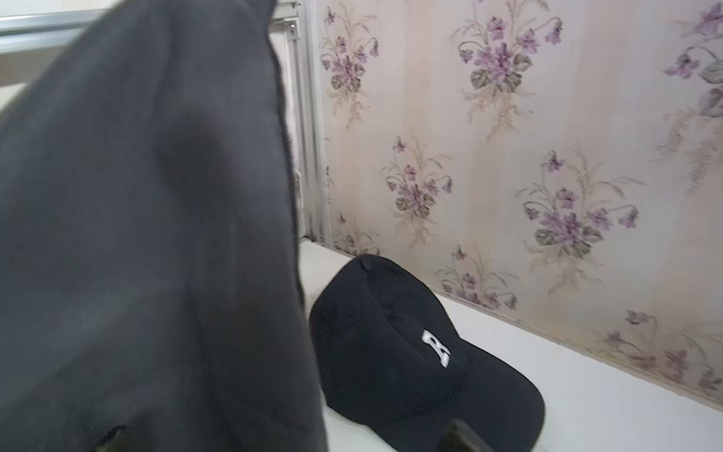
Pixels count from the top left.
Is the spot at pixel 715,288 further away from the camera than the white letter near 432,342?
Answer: Yes.
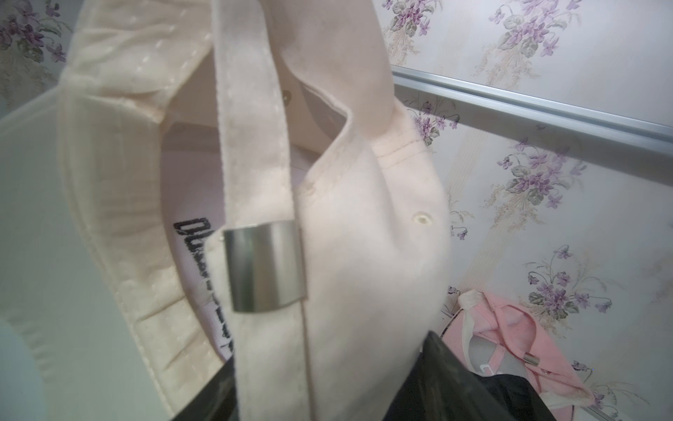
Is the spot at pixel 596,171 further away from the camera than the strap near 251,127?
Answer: Yes.
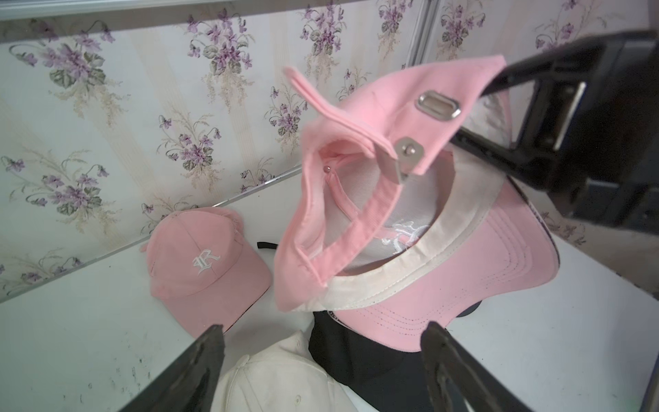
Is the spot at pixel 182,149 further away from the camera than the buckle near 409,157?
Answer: Yes.
